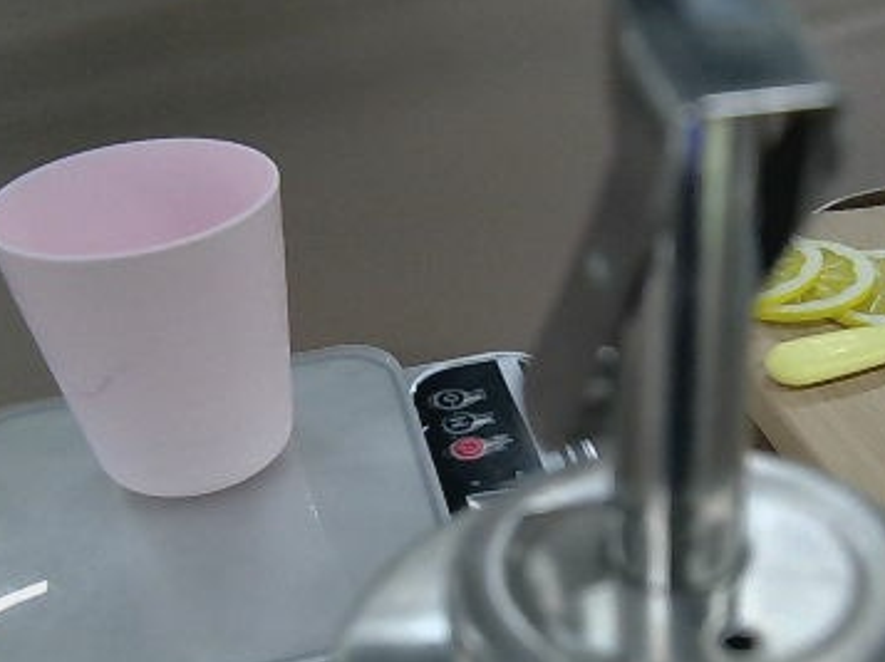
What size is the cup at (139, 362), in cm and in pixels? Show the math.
True span ≈ 10.1 cm
Edge pixels: (126, 144), (148, 493)
Span in the image = √((148 − 126)² + (493 − 144)²) = 350 px
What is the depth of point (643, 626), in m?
0.12
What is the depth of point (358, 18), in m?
0.79
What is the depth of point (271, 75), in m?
0.71
